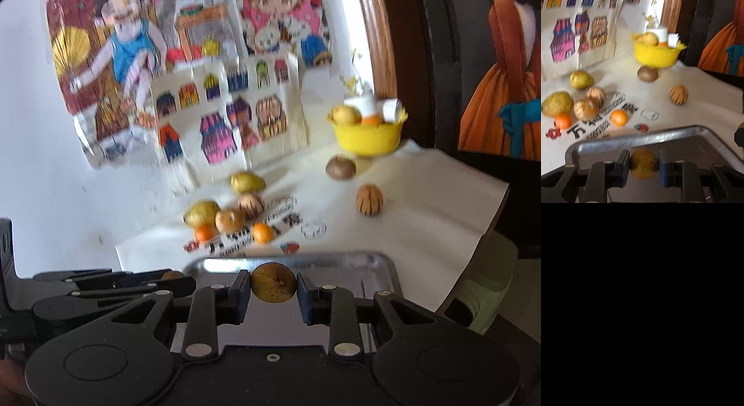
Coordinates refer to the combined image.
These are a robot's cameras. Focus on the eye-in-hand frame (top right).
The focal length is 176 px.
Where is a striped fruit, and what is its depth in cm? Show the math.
Position in the image: (679, 94)
Opposite edges: (678, 84), (678, 105)
Apparent size = 105 - 84 = 21 px
Physical size ≈ 5.3 cm
Distance = focal length · physical size / apparent size = 176 · 5.3 / 21 = 44.4 cm
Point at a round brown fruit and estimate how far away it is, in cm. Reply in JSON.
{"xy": [643, 166], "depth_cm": 13.4}
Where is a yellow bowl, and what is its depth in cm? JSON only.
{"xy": [656, 55], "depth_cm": 59.0}
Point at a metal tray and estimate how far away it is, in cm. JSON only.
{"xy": [642, 137], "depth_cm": 32.6}
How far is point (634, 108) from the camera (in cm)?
42.3
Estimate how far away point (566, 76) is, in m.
0.44
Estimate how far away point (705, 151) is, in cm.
33.4
